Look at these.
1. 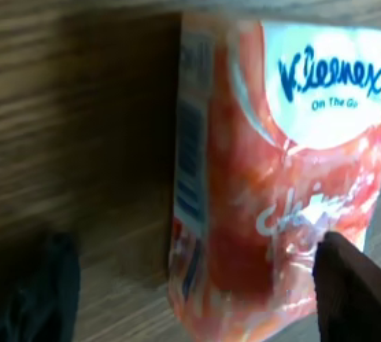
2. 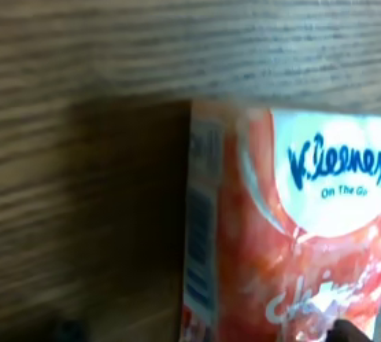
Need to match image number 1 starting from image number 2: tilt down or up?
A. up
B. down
B. down
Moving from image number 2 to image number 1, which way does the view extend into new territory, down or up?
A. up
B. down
B. down
